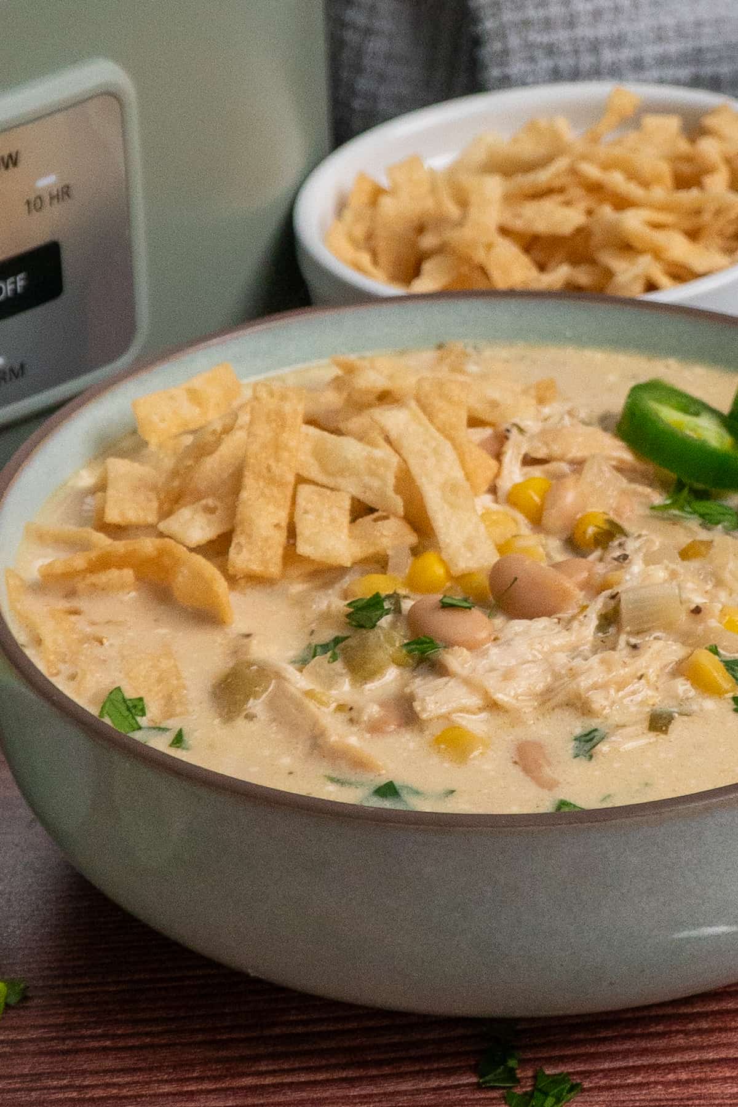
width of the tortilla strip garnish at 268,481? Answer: ~0.9 cm.
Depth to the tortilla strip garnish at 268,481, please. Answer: ~38.3 cm.
